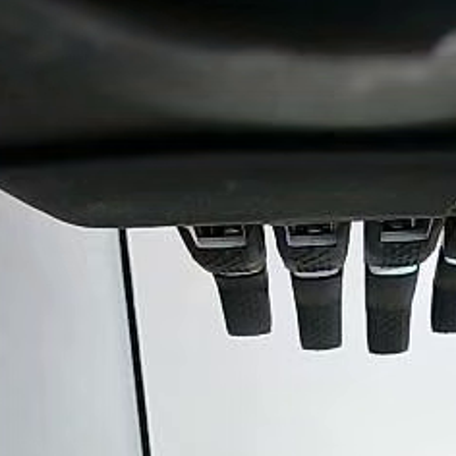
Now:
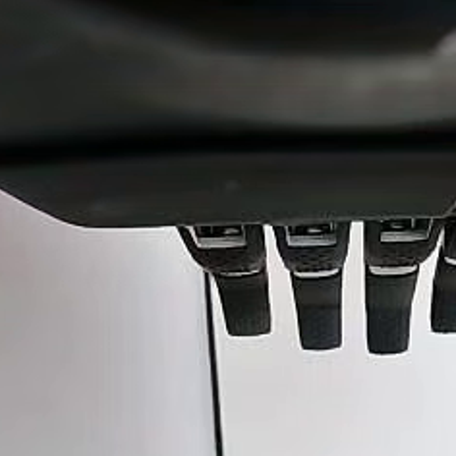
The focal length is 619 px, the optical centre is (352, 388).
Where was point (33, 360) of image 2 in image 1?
out of view
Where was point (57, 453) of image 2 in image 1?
out of view
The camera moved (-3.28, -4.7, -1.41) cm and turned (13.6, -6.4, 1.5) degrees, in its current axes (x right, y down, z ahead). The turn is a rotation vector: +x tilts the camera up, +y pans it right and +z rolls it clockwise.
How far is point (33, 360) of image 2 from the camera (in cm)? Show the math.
In image 1: out of view, so can't triangulate
Depth ≈ 95.0 cm
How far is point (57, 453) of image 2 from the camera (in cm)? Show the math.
In image 1: out of view, so can't triangulate
Depth ≈ 96.4 cm
